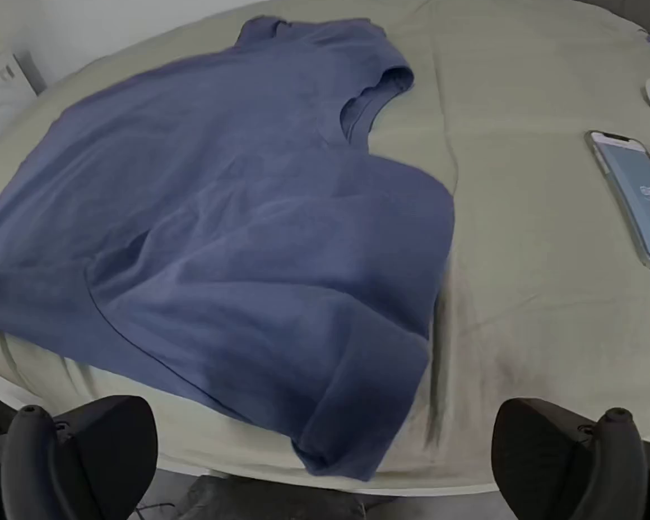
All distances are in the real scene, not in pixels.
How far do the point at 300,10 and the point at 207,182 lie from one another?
0.412m

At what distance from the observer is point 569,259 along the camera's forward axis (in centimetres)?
14.1

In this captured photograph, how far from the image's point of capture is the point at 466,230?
0.531 ft

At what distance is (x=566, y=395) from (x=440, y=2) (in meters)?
0.537

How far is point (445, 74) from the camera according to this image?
245mm

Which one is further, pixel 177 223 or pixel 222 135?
pixel 222 135

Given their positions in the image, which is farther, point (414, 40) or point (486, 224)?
point (414, 40)

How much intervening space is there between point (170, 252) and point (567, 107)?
1.129 feet

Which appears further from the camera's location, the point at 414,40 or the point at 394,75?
the point at 414,40

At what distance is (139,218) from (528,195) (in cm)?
26.9

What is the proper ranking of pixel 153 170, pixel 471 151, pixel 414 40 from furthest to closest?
pixel 414 40
pixel 153 170
pixel 471 151

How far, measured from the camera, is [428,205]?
6.89 inches

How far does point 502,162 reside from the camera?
182mm

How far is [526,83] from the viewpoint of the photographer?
0.225 m

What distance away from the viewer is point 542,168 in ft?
0.571

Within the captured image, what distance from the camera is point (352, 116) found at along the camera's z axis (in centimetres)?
22.8

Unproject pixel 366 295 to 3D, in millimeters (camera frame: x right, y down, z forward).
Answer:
(20, 17, 153)

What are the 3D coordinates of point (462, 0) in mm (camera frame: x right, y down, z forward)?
(223, -421, 371)

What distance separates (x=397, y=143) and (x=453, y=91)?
88mm

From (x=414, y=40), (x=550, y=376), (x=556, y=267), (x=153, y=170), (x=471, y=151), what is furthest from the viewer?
(x=414, y=40)

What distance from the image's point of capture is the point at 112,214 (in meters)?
0.220

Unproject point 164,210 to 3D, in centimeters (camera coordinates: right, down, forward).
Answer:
(-11.9, -3.6, 21.5)

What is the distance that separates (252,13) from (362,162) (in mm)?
515
